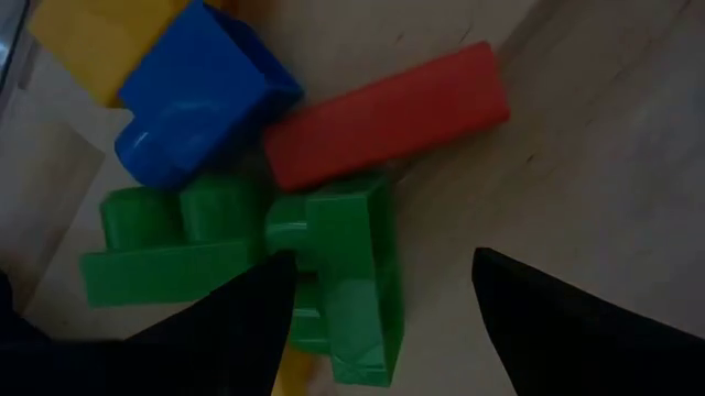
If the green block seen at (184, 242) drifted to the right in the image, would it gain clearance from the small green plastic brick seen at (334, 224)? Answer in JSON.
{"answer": "no"}

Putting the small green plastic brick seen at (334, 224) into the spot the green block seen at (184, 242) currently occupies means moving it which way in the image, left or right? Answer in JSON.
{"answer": "left"}

